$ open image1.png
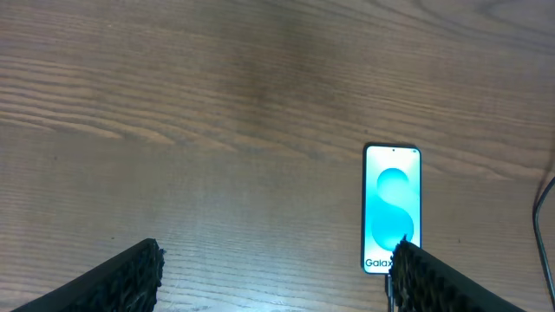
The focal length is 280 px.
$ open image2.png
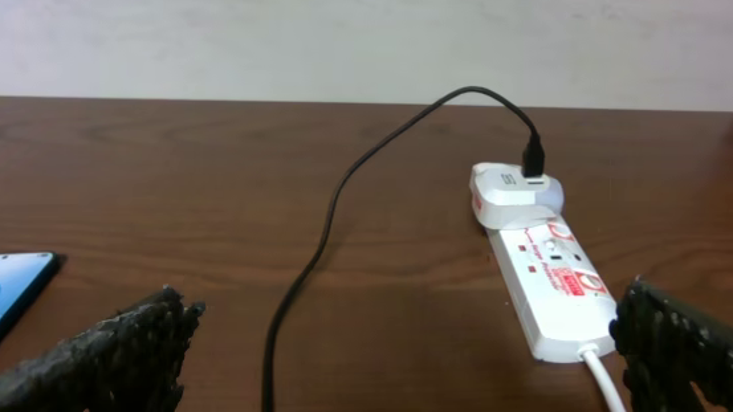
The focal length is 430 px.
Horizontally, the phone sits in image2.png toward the left.
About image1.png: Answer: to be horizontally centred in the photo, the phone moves left.
